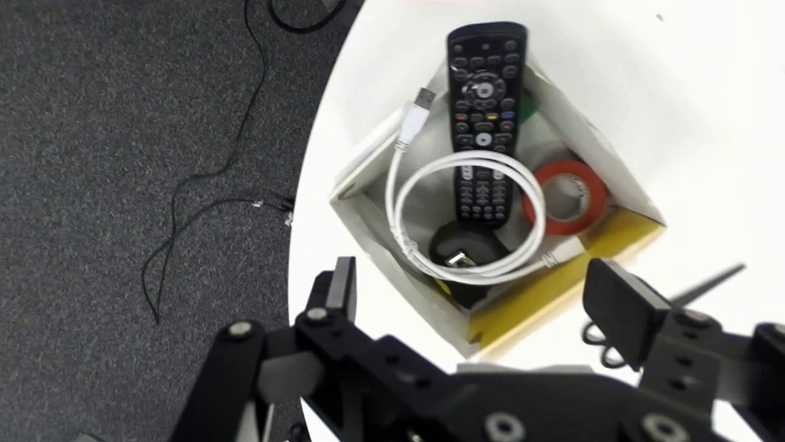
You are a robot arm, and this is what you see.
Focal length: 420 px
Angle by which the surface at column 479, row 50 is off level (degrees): 34°
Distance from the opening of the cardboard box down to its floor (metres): 0.10 m
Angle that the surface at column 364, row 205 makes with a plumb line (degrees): 1°
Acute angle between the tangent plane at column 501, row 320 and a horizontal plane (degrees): 89°
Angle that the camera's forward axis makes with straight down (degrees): 16°
